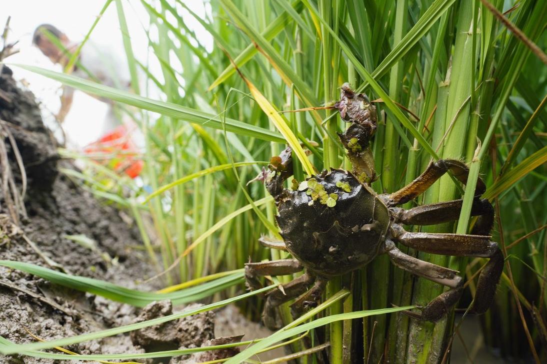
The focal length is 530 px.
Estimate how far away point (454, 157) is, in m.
0.278
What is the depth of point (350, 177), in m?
0.294
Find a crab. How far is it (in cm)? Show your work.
Position in the image: (367, 227)
Opposite edges: (275, 218), (496, 244)
Apparent span = √((496 − 275)² + (244 − 218)²) = 223 px
True span ≈ 12.4 cm
Distance = focal length × true span / apparent span = 530 × 12.4 / 223 = 29.5 cm
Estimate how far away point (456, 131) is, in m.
0.277
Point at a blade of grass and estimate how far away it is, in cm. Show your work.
Position in the image: (158, 105)
Opposite edges: (14, 64), (283, 140)
Apparent span = √((283 − 14)² + (140 − 64)²) = 280 px
True span ≈ 15.5 cm
Distance = focal length × true span / apparent span = 530 × 15.5 / 280 = 29.3 cm
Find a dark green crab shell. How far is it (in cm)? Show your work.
Position in the image: (333, 226)
Opposite edges: (280, 228), (389, 222)
Apparent span = √((389 − 280)² + (228 − 222)²) = 109 px
True span ≈ 6.1 cm
Distance = focal length × true span / apparent span = 530 × 6.1 / 109 = 29.7 cm
